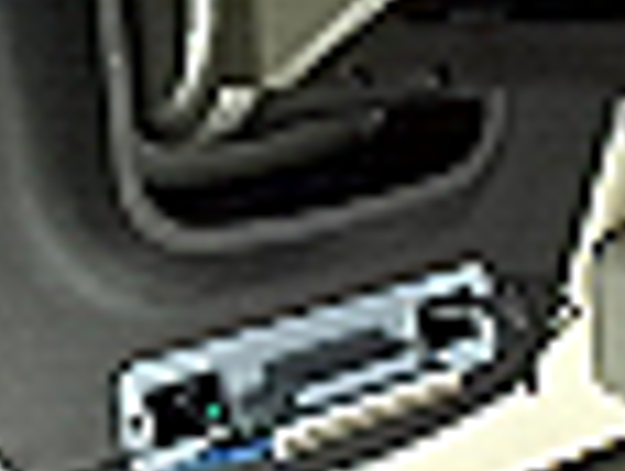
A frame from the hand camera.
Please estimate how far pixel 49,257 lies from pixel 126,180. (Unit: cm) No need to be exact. 5 centimeters.
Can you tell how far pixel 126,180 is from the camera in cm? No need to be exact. 39 centimeters.
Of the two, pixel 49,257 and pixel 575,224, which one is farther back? Pixel 575,224.
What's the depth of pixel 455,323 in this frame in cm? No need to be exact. 56 centimeters.
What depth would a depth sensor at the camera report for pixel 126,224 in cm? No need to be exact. 40 centimeters.
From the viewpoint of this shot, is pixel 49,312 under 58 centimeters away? Yes.
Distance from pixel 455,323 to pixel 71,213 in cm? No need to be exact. 24 centimeters.
